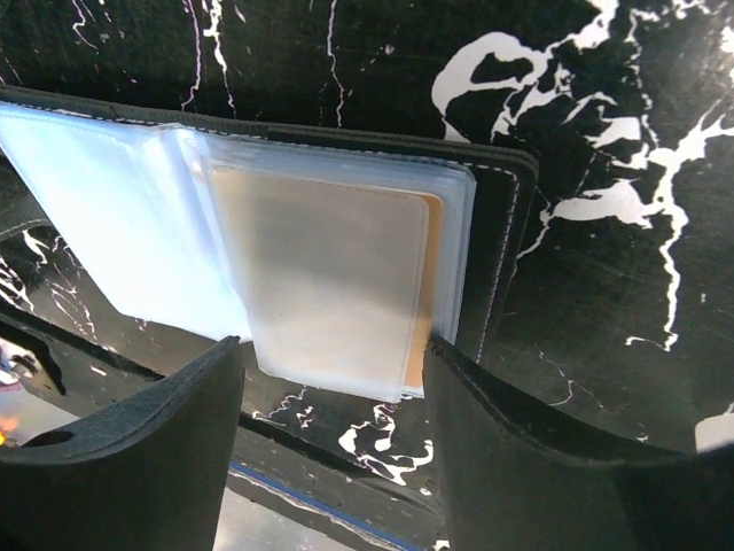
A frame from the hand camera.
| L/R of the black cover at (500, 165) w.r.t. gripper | Right. |
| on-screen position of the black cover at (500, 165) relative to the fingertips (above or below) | Above. |
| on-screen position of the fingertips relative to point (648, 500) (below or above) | Above. |
